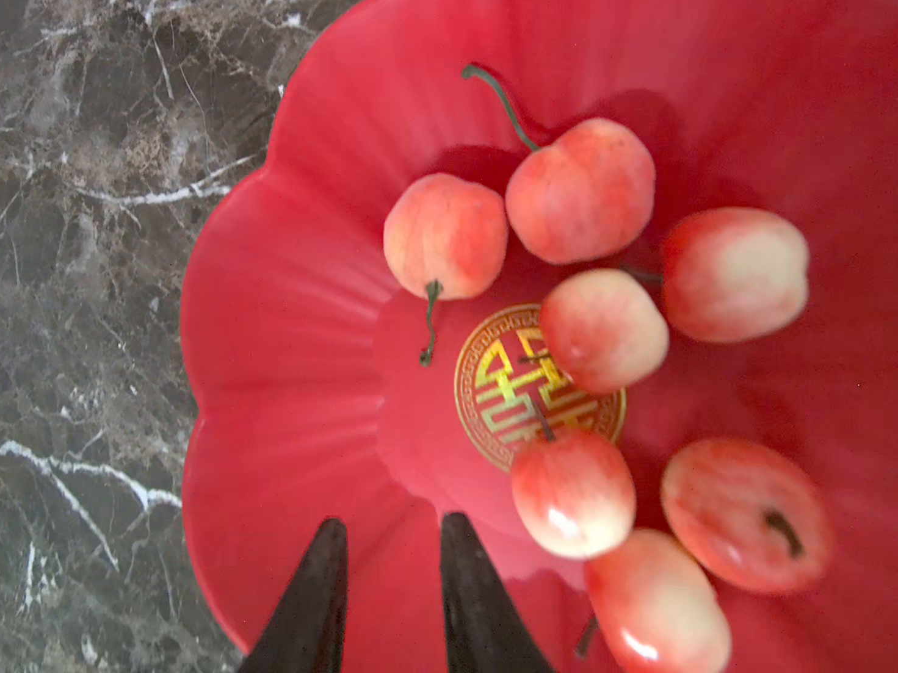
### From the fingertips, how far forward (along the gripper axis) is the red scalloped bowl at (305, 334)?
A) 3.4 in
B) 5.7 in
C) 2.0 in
A

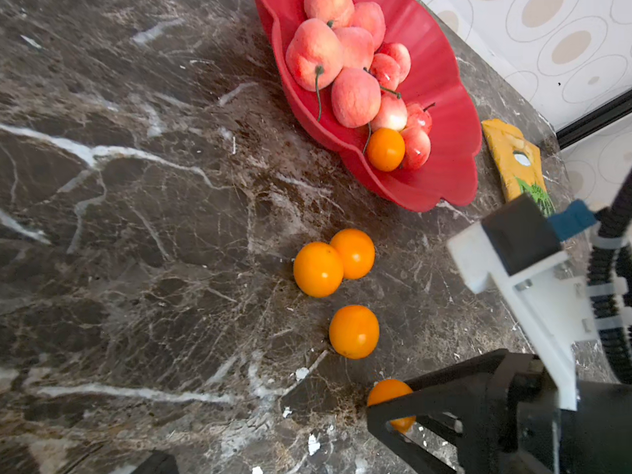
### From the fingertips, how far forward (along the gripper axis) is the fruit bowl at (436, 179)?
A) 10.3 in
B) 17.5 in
A

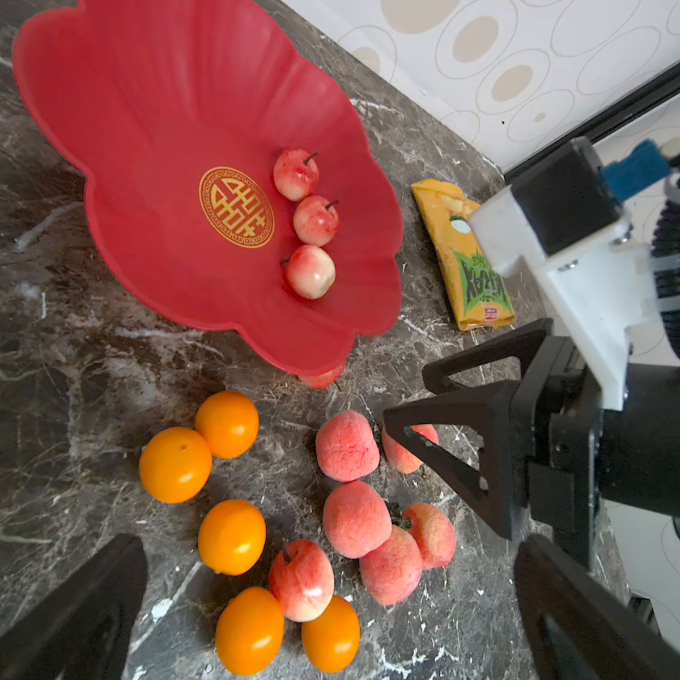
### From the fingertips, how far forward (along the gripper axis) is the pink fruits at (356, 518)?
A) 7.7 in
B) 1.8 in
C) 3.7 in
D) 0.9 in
C

